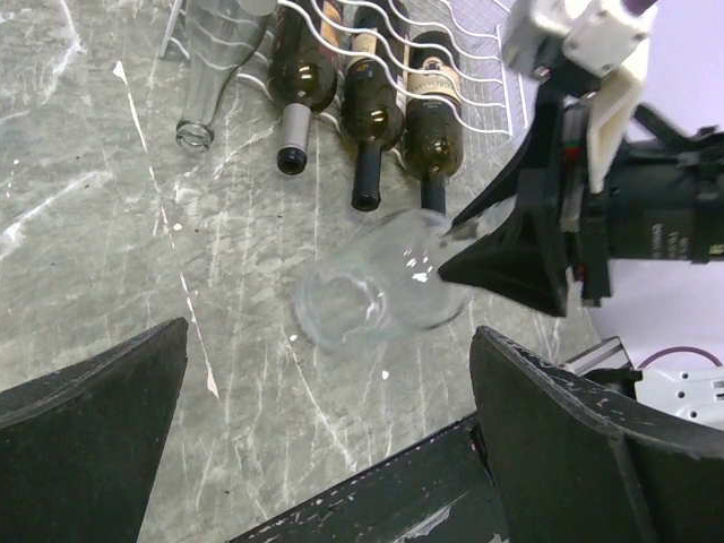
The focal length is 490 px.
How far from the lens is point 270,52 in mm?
544

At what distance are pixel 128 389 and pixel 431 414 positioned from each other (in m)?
0.439

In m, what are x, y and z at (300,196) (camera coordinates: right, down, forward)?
(-0.066, -0.080, 0.517)

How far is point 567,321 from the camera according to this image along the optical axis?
2.373 feet

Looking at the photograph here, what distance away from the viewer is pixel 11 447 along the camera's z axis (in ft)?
0.230

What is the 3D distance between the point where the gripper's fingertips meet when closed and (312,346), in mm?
316

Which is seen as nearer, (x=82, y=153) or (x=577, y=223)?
(x=577, y=223)

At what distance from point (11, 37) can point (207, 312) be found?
0.930 ft

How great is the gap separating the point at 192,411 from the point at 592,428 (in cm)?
35.3

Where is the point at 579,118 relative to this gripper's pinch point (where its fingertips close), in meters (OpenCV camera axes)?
(0.105, -0.085, 0.064)

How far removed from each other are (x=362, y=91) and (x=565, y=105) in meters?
0.355

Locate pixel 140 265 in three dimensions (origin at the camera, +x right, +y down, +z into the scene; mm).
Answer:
(-181, -5, 392)

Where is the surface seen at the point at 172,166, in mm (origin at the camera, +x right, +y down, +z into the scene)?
(-174, -96, 442)

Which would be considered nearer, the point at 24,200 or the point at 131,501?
the point at 131,501

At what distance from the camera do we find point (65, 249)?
1.192 ft

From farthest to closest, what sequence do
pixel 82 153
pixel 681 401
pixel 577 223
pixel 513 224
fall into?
pixel 681 401, pixel 82 153, pixel 513 224, pixel 577 223

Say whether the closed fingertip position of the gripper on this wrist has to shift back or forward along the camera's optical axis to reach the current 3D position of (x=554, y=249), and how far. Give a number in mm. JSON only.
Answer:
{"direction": "forward", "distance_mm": 76}

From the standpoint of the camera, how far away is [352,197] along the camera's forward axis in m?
0.508

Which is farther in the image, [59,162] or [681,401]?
[681,401]

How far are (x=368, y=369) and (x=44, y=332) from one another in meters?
0.280

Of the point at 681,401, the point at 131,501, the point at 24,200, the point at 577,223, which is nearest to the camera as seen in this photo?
the point at 131,501

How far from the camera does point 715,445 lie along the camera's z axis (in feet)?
0.204

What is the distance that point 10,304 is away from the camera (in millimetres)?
330

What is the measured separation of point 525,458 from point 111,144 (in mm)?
428

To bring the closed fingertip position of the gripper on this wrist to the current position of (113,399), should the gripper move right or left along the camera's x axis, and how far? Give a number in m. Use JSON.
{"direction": "left", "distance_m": 0.042}

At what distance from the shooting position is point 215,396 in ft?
1.278

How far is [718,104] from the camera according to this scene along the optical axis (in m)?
0.635
